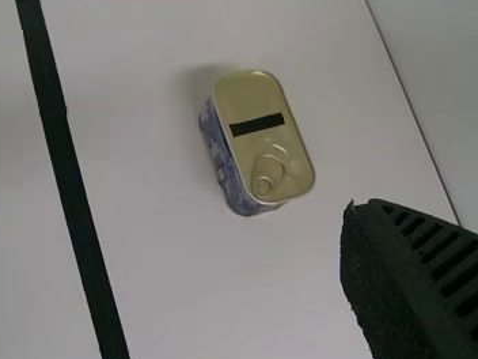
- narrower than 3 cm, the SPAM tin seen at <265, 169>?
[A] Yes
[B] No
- B
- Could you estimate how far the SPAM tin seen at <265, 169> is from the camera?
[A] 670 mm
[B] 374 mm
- B
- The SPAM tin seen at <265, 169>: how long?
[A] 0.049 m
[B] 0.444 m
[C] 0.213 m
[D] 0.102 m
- D
